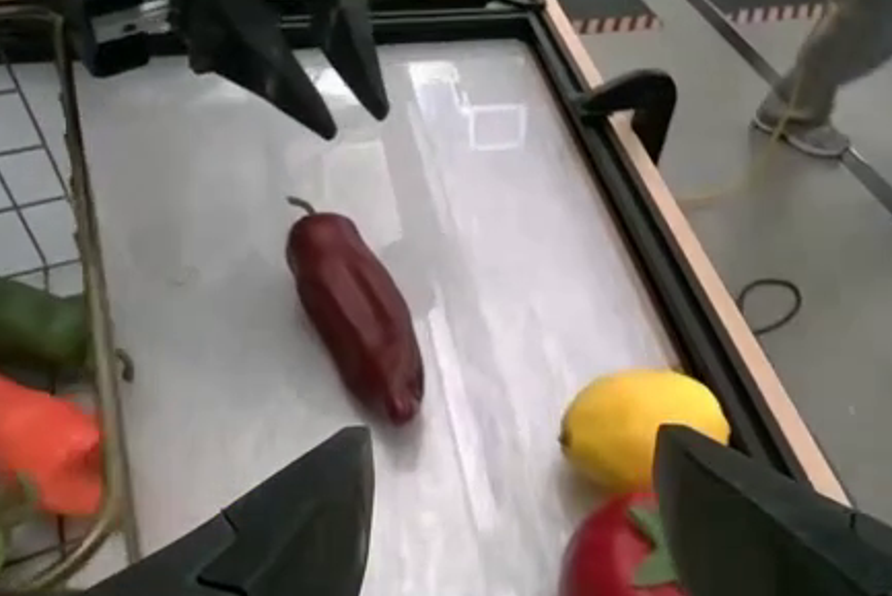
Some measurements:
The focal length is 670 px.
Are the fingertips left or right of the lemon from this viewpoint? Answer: left
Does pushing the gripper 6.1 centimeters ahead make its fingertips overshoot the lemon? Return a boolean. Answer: false
